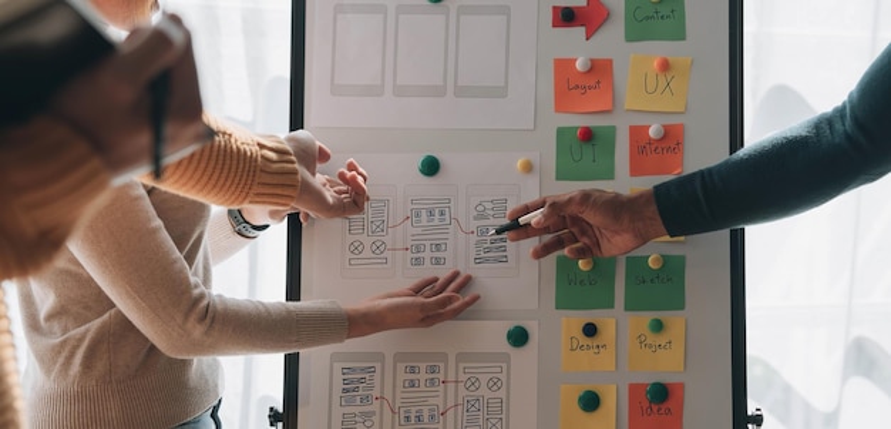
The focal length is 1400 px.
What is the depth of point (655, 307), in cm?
174.6
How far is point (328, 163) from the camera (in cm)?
174.4
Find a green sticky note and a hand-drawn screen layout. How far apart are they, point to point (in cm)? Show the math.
Green sticky note: pixel (585, 154), depth ≈ 174.7 cm
Hand-drawn screen layout: pixel (431, 230), depth ≈ 175.1 cm
Gap in the image plane ≈ 21.4 cm
Depth gap = 175.1 − 174.7 = 0.4 cm
Distance = √(gap in the image plane² + depth gap²) = √(21.4² + 0.4²) = 21.4 cm
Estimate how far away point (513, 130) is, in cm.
174.6
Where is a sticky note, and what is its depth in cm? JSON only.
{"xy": [658, 84], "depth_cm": 174.5}
